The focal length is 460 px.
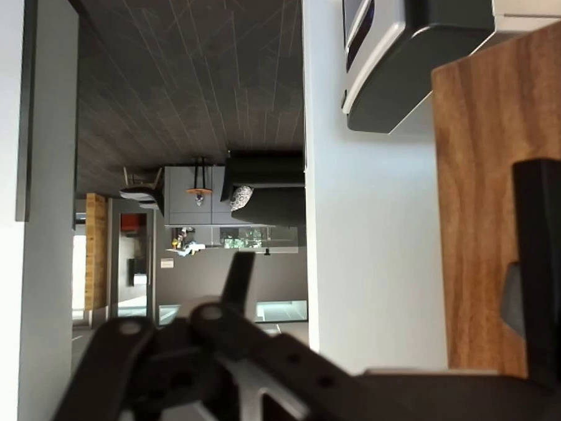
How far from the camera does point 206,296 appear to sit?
7.22 meters

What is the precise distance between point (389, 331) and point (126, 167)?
5699 millimetres

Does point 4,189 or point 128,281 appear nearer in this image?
point 4,189

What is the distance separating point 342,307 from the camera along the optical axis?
896 mm

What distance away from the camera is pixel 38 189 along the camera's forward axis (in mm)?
2003

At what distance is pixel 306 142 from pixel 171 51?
239.8 centimetres

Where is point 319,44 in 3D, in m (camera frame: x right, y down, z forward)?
(0.082, -0.350, 0.965)

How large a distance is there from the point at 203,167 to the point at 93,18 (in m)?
3.30

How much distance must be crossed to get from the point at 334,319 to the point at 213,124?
3.81m

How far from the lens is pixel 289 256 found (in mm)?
7005

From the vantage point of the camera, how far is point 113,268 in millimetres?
7768

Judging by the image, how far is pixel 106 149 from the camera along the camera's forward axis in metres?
5.24

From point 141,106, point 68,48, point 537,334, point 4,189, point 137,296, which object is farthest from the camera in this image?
point 137,296

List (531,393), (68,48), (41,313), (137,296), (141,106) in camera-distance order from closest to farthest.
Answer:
(531,393), (41,313), (68,48), (141,106), (137,296)

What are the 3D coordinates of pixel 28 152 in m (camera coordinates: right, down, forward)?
(-1.042, -0.241, 1.919)

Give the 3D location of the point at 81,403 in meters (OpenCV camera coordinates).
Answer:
(-0.037, 0.036, 0.085)

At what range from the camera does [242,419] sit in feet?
0.32

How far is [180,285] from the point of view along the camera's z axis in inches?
285.51

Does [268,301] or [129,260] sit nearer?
[268,301]

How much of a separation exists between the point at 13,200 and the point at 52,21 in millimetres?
913

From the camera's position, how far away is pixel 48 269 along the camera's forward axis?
2.08 m

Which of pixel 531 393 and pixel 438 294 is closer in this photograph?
pixel 531 393

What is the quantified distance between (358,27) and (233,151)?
15.705 ft
